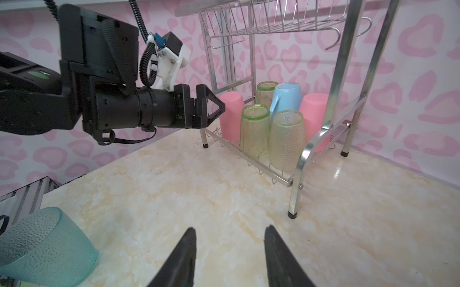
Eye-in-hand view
> Seen from the camera, is the motion left or right when the hand shifts sideways from where the light-blue handled mug at column 288, row 96 is to where the translucent teal tumbler at column 48, row 253 is?
left
> With y measured upward from the image's bottom edge, which of the light-blue handled mug at column 288, row 96 or the translucent teal tumbler at column 48, row 253 comes first when sorting by y descending?
the light-blue handled mug
> Measuring in pixels up from the bottom edge of the photo, is the light-blue handled mug at column 288, row 96 at a lesser height than the translucent teal tumbler at column 48, row 253?
no
> Sorting items by how far they are from the camera, closest first, does the translucent teal tumbler at column 48, row 253 come after the pink cup at column 232, row 98?
no
> Which direction, right or left as seen by the camera, moves the pink cup at column 232, row 98 horizontally farther from the translucent teal tumbler at column 48, row 253?
right
